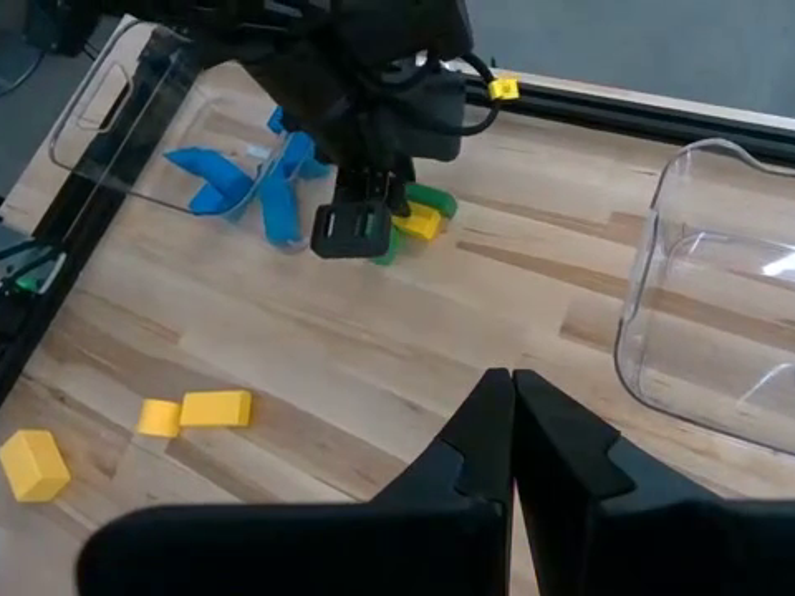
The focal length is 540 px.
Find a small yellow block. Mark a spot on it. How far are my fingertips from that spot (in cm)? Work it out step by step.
Where the fingertips would meet: pixel (519, 391), depth ≈ 10.9 cm
Small yellow block: pixel (30, 457), depth ≈ 49.0 cm
Forward = object depth − fingertip depth = 49.0 − 10.9 = 38.1 cm
Right of the fingertips ≈ -41.1 cm
Down from the fingertips ≈ 12.7 cm
Straight-line distance = √(forward² + right² + down²) = √(38.1² + (-41.1)² + 12.7²) = 57.5 cm
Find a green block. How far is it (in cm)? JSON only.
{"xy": [424, 196], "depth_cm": 46.8}
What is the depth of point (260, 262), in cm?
52.6
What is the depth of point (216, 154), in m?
0.55
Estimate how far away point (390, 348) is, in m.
0.46
